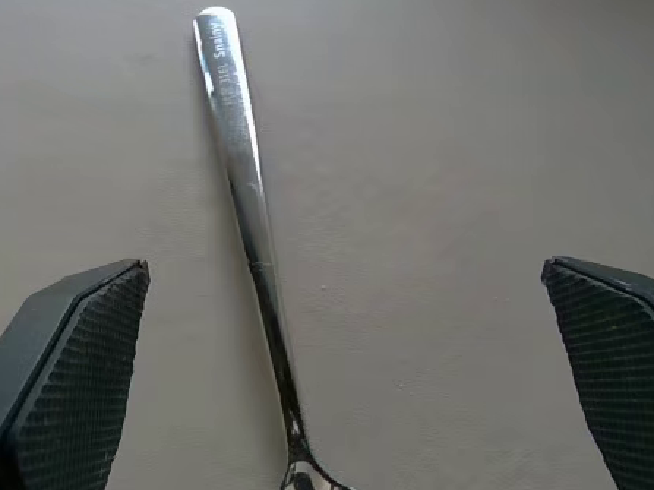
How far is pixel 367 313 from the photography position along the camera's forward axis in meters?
0.135

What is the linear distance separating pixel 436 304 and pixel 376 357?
1.9cm

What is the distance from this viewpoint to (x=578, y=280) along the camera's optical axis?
95mm

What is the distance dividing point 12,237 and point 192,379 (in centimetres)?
5.8

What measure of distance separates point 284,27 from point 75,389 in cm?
13.2

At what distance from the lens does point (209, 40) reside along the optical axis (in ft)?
0.539

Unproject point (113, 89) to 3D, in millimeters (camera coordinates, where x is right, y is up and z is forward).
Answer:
(-60, 44, 158)

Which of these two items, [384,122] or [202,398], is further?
[384,122]

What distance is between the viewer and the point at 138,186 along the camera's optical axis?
0.476 feet

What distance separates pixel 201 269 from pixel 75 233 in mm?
33

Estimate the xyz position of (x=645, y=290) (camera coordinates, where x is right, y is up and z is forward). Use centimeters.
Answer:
(4.4, -0.6, 8.1)

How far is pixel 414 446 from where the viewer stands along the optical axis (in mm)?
121

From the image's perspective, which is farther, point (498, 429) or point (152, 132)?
point (152, 132)

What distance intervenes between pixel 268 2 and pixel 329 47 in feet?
0.085

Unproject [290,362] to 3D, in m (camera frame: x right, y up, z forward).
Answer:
(-0.008, -0.026, 0.128)

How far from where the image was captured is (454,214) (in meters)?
0.148

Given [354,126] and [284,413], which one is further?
[354,126]

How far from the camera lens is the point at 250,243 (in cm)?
14.0

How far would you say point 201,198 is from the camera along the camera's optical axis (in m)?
0.145

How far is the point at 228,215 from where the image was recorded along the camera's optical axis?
0.144 m

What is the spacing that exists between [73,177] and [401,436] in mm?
102
